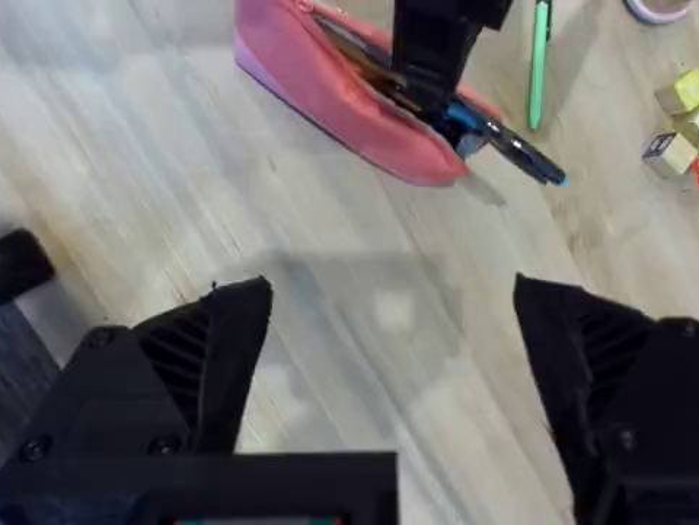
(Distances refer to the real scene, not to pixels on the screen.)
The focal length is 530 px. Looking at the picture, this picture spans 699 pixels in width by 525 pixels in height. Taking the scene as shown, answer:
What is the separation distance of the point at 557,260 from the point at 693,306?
16.5 cm

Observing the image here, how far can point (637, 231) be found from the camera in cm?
51.7

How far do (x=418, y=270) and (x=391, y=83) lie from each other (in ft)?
0.569

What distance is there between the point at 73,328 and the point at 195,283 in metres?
0.106

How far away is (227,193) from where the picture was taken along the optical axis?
0.471 metres

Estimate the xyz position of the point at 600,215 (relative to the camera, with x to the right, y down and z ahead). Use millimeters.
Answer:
(249, -47, 511)

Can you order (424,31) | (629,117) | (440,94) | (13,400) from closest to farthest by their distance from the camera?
(424,31) < (440,94) < (629,117) < (13,400)

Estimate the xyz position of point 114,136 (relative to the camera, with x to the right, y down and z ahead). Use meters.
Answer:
(-0.194, -0.105, 0.456)

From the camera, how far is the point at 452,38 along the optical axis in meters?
0.260

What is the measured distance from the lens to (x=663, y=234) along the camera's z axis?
0.520 metres

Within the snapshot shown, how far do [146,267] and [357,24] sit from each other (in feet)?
0.871

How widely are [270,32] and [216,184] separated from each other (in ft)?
0.448

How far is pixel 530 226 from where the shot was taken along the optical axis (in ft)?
1.653

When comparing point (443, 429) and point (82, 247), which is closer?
point (82, 247)

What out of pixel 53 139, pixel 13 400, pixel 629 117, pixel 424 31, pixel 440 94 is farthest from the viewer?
pixel 13 400

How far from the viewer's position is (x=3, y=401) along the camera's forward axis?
4.262 feet

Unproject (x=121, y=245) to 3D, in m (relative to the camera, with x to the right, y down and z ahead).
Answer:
(-0.191, -0.014, 0.465)

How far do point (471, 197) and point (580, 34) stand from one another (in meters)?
0.190

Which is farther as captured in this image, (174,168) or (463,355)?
(463,355)

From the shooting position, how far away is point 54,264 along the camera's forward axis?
461 millimetres

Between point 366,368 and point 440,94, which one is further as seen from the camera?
point 366,368

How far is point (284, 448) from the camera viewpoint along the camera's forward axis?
499 millimetres

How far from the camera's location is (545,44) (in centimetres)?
48.6
